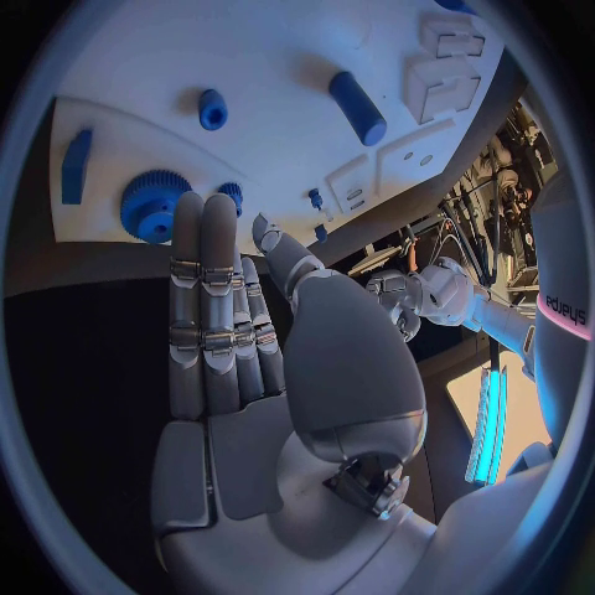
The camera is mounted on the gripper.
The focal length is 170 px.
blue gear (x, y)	(151,205)
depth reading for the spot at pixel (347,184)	180 millimetres.
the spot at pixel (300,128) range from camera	97 millimetres.
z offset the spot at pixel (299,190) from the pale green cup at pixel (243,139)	No pale green cup visible.
